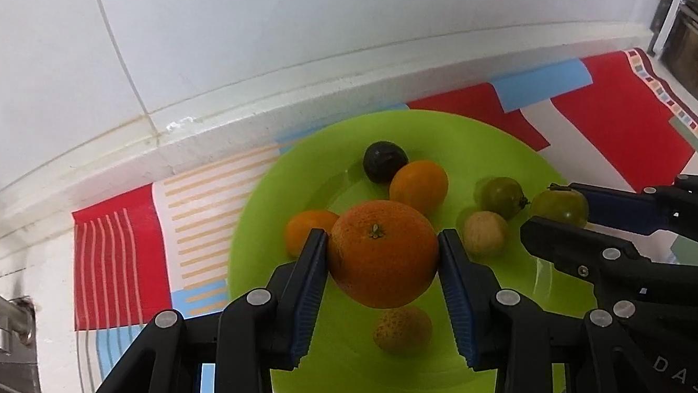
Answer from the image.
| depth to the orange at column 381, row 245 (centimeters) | 9.7 |
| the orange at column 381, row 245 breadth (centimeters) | 3.6 |
